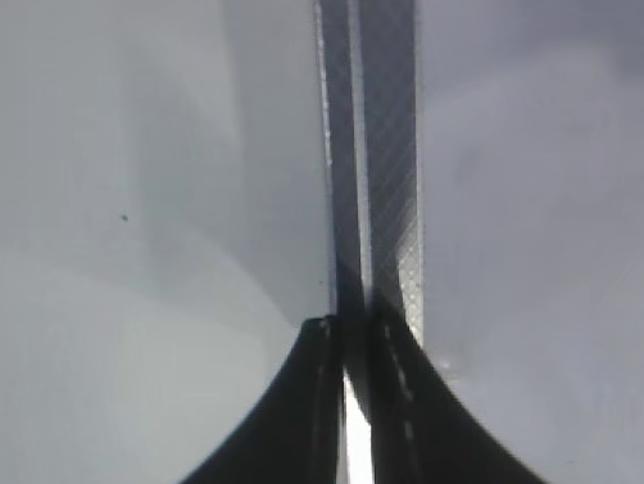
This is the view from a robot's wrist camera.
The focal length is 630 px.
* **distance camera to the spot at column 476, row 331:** 129 mm
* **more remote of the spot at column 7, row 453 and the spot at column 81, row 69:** The spot at column 7, row 453
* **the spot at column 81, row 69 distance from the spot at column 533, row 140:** 81 mm
